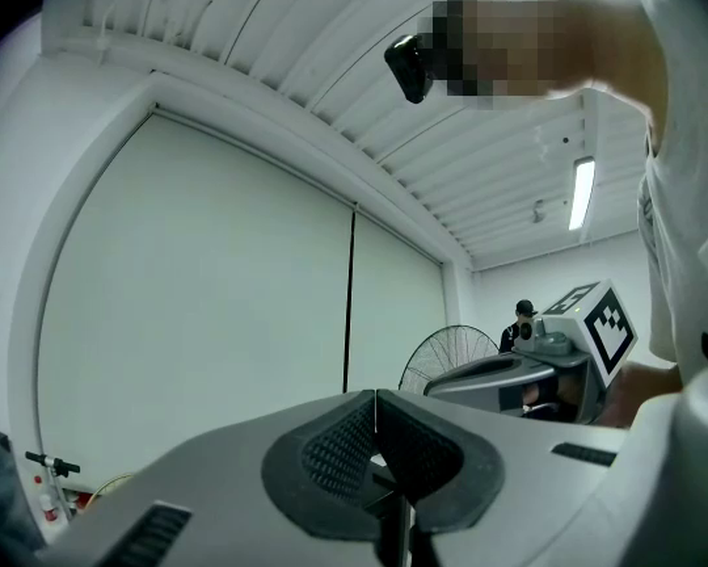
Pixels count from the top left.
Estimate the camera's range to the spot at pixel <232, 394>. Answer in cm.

82 centimeters

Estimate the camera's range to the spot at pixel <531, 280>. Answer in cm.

220 centimeters

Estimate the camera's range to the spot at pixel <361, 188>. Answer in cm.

147 centimeters

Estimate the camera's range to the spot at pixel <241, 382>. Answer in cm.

87 centimeters

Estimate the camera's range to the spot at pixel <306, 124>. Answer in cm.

115 centimeters

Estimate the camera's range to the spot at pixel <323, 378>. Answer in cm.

115 centimeters

